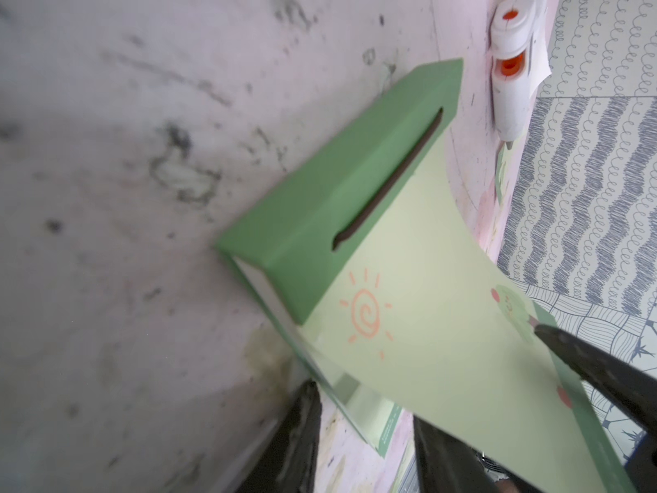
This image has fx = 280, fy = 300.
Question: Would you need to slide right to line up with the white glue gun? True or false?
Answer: true

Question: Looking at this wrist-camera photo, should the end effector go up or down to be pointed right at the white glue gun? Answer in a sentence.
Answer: It has to go up to point at the white glue gun.

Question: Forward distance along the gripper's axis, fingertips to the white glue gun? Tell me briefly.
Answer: Roughly 13.4 cm ahead of the tips.

